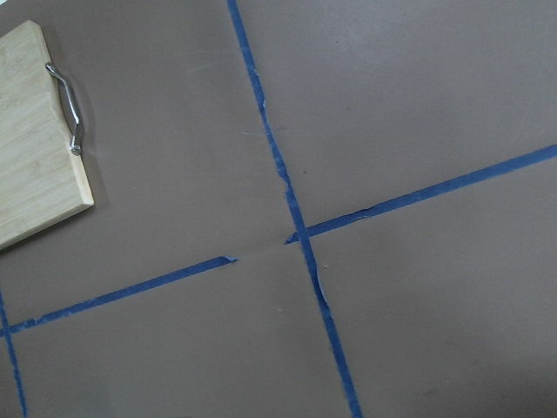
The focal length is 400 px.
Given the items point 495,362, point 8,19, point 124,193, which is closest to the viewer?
point 495,362

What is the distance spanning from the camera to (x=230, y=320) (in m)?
0.416

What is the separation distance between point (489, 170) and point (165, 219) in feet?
1.063

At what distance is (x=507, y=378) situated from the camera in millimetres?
345

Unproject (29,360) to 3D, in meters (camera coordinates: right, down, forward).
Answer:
(-0.304, 0.185, 0.487)

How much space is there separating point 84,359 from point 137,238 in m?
0.156

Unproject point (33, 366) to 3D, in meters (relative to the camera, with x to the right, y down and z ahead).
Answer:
(-0.298, 0.192, 0.485)

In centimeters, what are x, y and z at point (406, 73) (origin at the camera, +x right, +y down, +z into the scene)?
(11.8, -12.5, 37.5)

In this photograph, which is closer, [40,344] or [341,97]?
[341,97]

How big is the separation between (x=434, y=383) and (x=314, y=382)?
0.110 meters

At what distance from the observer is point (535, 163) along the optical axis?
0.344m

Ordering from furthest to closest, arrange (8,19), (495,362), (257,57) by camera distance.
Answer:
(8,19)
(257,57)
(495,362)

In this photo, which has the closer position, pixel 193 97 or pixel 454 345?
pixel 454 345

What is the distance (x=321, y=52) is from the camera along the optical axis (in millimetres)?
398

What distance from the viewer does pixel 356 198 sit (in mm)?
384

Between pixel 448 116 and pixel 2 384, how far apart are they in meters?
0.599

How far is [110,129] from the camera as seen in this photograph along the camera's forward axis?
46.3 cm

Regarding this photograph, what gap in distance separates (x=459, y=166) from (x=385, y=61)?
0.120 metres

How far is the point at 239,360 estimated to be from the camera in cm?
41.2

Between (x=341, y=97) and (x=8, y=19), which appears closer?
(x=341, y=97)

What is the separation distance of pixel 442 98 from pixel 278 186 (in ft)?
0.569

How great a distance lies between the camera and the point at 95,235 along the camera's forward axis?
46.5cm

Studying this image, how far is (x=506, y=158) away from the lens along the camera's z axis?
0.350m
